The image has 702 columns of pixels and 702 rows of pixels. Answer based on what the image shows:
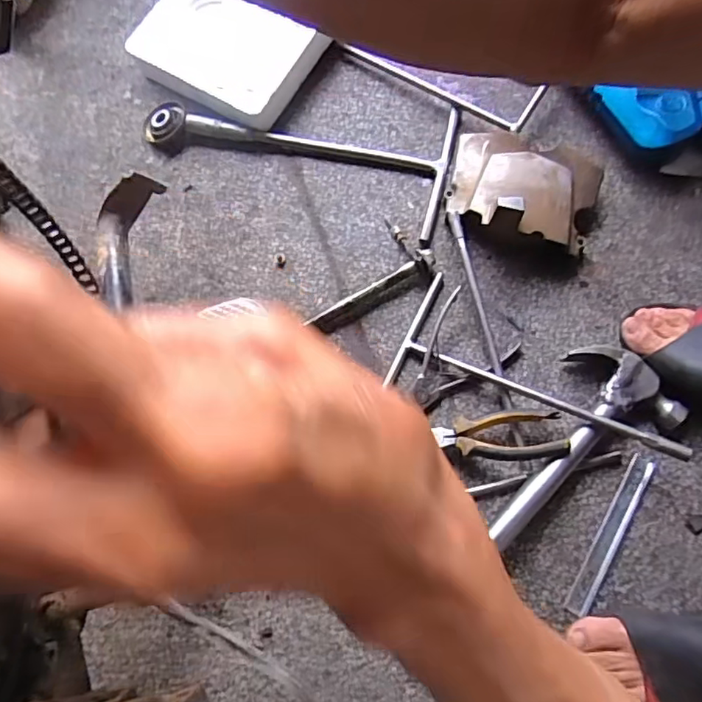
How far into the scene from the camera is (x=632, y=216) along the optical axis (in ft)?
2.183

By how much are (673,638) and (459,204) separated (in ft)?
1.509

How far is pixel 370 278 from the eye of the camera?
2.120 ft

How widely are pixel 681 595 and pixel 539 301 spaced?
0.318 meters

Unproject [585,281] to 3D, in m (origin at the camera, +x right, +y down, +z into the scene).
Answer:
(0.266, -0.079, 0.645)

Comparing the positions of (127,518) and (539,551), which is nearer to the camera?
(127,518)

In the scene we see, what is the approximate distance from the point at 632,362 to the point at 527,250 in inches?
6.51

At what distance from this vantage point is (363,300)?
0.626 metres

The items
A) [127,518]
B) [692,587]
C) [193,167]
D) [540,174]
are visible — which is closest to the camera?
[127,518]

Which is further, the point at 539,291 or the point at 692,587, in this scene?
the point at 539,291

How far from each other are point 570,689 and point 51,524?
0.168 meters

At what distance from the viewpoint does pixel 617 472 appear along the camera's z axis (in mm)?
579

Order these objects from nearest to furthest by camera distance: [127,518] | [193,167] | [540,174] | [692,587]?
[127,518], [692,587], [540,174], [193,167]

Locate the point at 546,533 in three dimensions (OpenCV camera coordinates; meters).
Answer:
(0.192, 0.179, 0.563)

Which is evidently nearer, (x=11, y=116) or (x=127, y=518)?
(x=127, y=518)

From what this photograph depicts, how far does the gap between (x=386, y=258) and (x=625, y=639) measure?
0.436 meters

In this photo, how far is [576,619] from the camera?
0.527 m

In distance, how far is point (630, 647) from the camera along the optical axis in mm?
499

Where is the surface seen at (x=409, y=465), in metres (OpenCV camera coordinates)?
(0.014, 0.028, 0.140)

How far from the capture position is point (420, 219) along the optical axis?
2.197 ft

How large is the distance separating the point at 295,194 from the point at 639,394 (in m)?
0.442

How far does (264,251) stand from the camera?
662 mm

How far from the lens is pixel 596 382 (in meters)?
0.607
